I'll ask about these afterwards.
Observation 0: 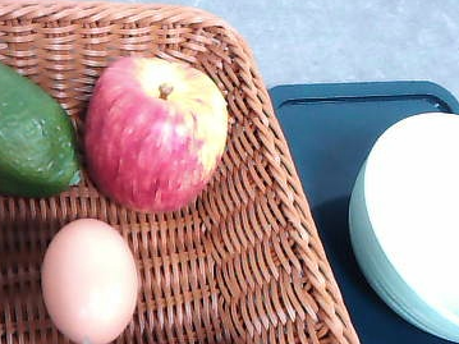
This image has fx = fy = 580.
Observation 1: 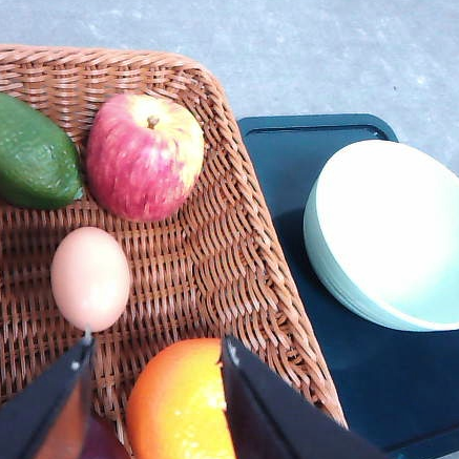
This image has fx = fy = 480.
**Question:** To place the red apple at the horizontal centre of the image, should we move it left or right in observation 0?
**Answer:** Right

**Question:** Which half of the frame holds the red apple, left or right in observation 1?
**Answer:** Left

